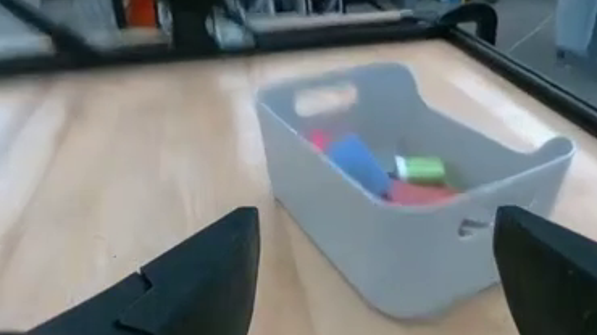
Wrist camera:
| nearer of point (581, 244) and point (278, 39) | point (581, 244) |
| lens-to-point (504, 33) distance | 375.4 cm |
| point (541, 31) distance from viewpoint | 377.5 cm |
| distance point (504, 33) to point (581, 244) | 408.9 cm |
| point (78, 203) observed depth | 41.9 cm |
